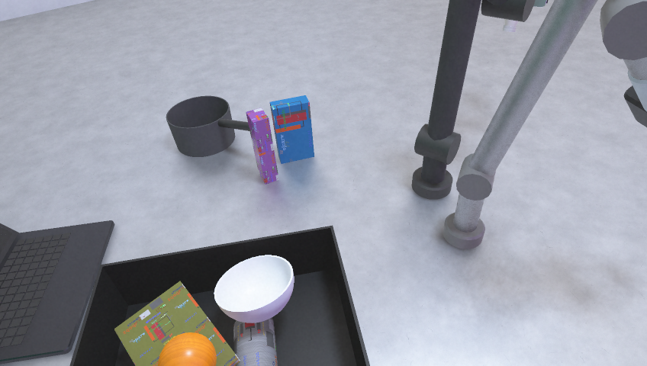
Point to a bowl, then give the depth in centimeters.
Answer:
[255,288], 69.8 centimeters

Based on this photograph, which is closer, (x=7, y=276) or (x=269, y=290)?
(x=269, y=290)

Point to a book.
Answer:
(168,324)

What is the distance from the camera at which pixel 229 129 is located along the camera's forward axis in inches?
44.33

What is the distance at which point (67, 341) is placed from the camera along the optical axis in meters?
0.706

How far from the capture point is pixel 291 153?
41.64 inches

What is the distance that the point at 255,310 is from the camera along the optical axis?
1.934 feet

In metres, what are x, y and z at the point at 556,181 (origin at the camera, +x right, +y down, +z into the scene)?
(0.546, -0.004, 0.959)

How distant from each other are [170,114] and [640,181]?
118.2cm

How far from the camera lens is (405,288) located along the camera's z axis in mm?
760

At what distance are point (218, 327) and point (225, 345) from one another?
0.377 feet

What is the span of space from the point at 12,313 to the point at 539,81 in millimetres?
975

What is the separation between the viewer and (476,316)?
70.9 centimetres

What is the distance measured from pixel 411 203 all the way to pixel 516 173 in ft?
0.919

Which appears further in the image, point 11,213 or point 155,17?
point 155,17

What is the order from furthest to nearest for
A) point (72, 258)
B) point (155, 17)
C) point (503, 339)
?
point (155, 17) → point (72, 258) → point (503, 339)

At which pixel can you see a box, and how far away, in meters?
(262, 145), 0.939 meters

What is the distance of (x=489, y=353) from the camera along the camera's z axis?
65.9cm

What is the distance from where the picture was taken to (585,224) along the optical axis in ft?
2.797

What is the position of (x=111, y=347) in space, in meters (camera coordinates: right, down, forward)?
(-0.349, 0.271, 0.675)
